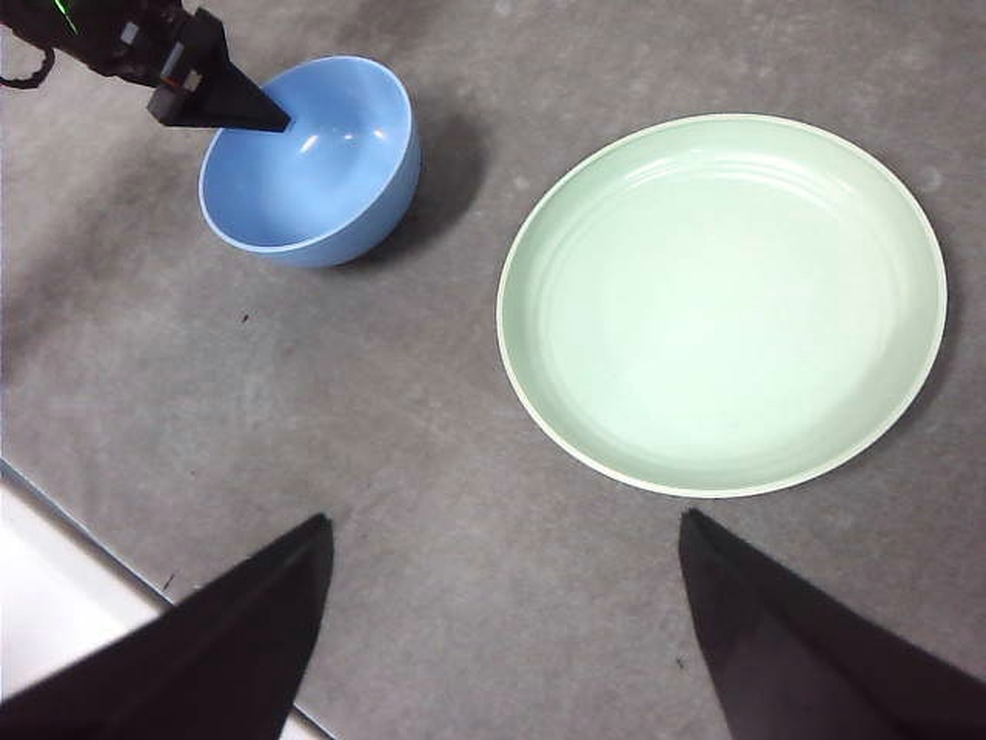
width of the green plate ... 197 mm.
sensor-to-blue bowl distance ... 441 mm.
